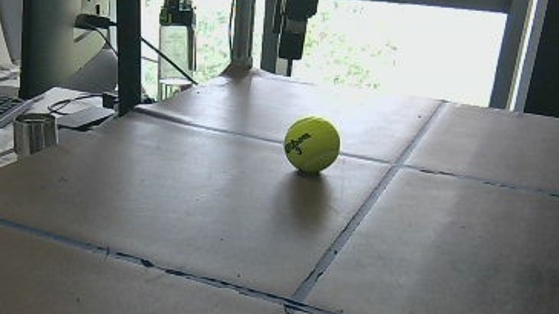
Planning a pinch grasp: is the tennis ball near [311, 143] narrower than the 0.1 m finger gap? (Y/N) Y.
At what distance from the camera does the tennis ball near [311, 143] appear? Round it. Around 84 cm.
